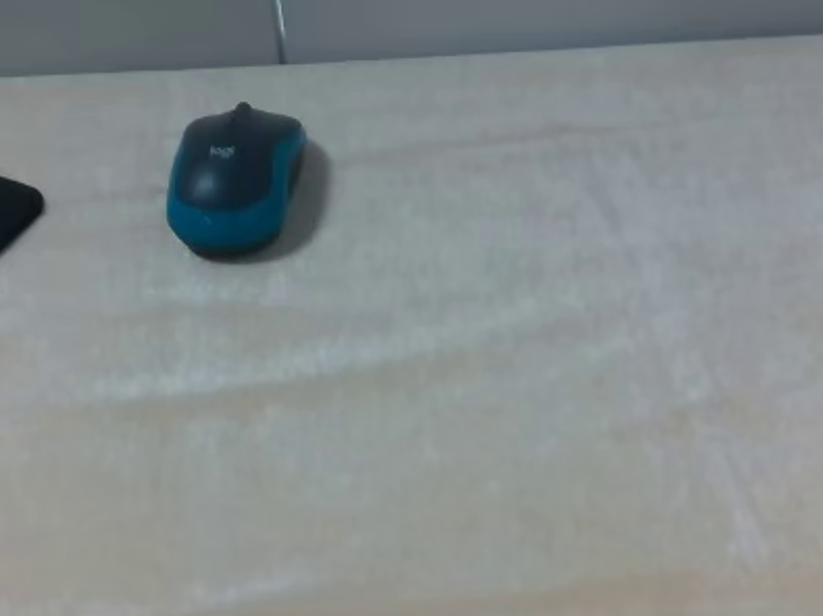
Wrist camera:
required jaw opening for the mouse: 53 millimeters
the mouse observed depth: 546 millimeters
